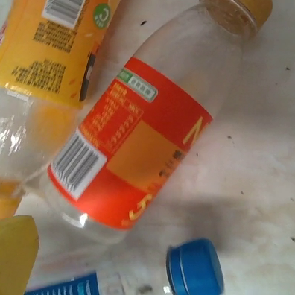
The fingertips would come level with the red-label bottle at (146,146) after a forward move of 2.1 inches.
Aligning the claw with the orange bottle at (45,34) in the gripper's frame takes 2.7 inches to the left and 1.8 inches up.
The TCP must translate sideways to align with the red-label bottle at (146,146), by 0.5 inches to the left.
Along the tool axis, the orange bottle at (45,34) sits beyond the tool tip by 3.8 inches.
